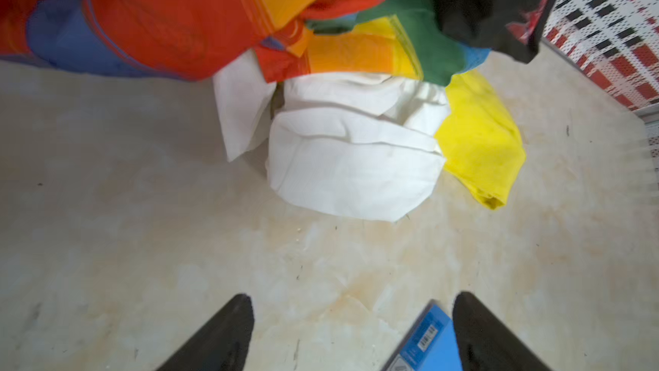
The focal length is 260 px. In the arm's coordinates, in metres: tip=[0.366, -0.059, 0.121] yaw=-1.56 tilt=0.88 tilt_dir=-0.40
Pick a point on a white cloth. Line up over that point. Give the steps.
White cloth: pixel (242, 92)
Spot straight below the gripper: (284, 282)
Error right in the picture: about -0.045 m
Error up in the picture: about 0.096 m
Picture right, in the arm's axes = (cos(yaw), sin(yaw)) = (cos(-1.56), sin(-1.56)) = (0.011, -1.000)
Picture up, in the arm's axes = (-sin(yaw), cos(yaw)) = (1.000, 0.011)
Move = error right * picture right + error up * picture up = -0.045 * (0.011, -1.000) + 0.096 * (1.000, 0.011) = (0.096, 0.046) m
New position = tip + move = (0.366, -0.059) + (0.096, 0.046) = (0.462, -0.013) m
Length of the move = sqrt(0.096^2 + 0.046^2) = 0.106 m
Lined up to begin with (within 0.02 m)? 0.106 >= 0.02, so no
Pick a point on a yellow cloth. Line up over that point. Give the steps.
Yellow cloth: pixel (478, 135)
Spot straight below the gripper: (284, 282)
Error right in the picture: about 0.180 m
Error up in the picture: about 0.126 m
Picture right, in the arm's axes = (cos(yaw), sin(yaw)) = (cos(-1.56), sin(-1.56)) = (0.011, -1.000)
Picture up, in the arm's axes = (-sin(yaw), cos(yaw)) = (1.000, 0.011)
Move = error right * picture right + error up * picture up = 0.180 * (0.011, -1.000) + 0.126 * (1.000, 0.011) = (0.128, -0.179) m
New position = tip + move = (0.366, -0.059) + (0.128, -0.179) = (0.494, -0.238) m
Length of the move = sqrt(0.128^2 + (-0.179)^2) = 0.220 m
Lined up to begin with (within 0.02 m)? 0.220 >= 0.02, so no
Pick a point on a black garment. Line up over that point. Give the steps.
Black garment: pixel (493, 13)
Spot straight below the gripper: (284, 282)
Error right in the picture: about 0.095 m
Error up in the picture: about 0.156 m
Picture right, in the arm's axes = (cos(yaw), sin(yaw)) = (cos(-1.56), sin(-1.56)) = (0.011, -1.000)
Picture up, in the arm's axes = (-sin(yaw), cos(yaw)) = (1.000, 0.011)
Move = error right * picture right + error up * picture up = 0.095 * (0.011, -1.000) + 0.156 * (1.000, 0.011) = (0.157, -0.093) m
New position = tip + move = (0.366, -0.059) + (0.157, -0.093) = (0.523, -0.152) m
Length of the move = sqrt(0.157^2 + (-0.093)^2) = 0.182 m
Lined up to begin with (within 0.02 m)? 0.182 >= 0.02, so no
